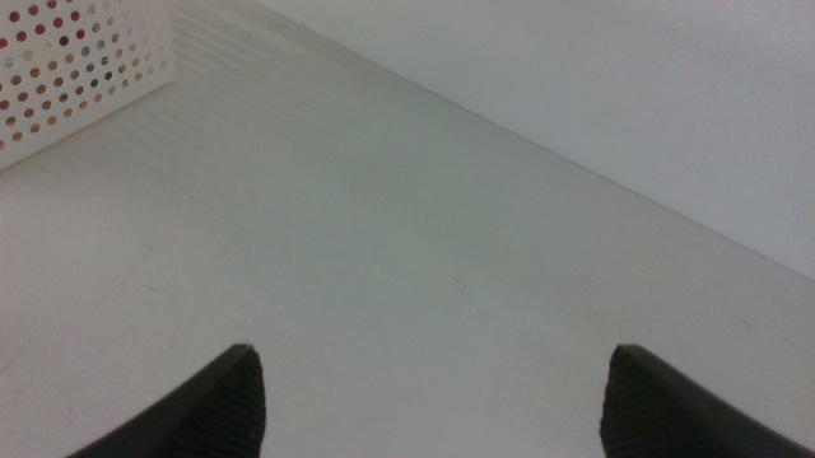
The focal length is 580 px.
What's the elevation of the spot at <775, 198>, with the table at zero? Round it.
6 centimeters.
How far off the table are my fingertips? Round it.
26 centimeters.
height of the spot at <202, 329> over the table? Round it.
0 centimeters.
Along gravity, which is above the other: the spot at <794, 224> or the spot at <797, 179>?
The spot at <797, 179>.
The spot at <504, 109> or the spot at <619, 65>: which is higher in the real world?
The spot at <619, 65>.
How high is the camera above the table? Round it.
37 centimeters.
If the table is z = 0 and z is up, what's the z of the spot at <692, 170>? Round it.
5 centimeters.
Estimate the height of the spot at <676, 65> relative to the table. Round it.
13 centimeters.
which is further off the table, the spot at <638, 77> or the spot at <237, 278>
The spot at <638, 77>.
